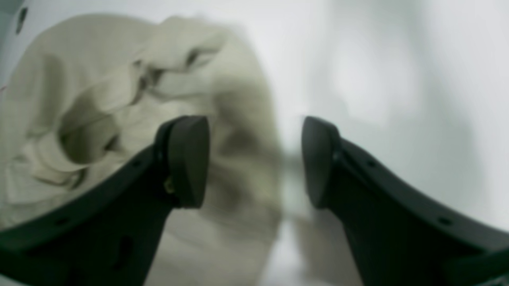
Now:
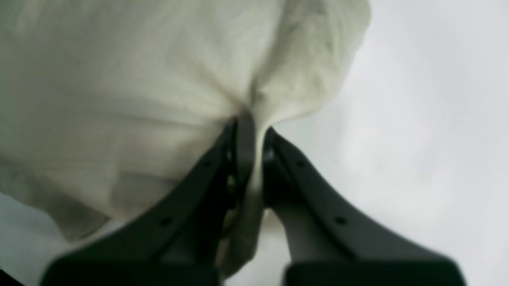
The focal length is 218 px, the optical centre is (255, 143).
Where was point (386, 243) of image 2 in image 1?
on the gripper
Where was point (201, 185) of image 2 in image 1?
on the gripper
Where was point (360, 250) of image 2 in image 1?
on the gripper
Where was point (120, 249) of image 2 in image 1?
on the gripper
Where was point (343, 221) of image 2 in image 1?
on the gripper
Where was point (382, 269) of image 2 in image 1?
on the gripper
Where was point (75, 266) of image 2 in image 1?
on the gripper
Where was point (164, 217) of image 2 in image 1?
on the gripper
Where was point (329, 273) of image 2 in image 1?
on the gripper
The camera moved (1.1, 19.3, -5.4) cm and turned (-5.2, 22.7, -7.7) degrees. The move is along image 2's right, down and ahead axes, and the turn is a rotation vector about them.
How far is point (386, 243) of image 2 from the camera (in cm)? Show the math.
Match in image 1: it moves with the camera, so can't triangulate
Depth by eye ~ 5.2 cm
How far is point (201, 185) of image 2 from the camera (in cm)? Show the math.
Match in image 1: it moves with the camera, so can't triangulate
Depth by eye ~ 7.3 cm
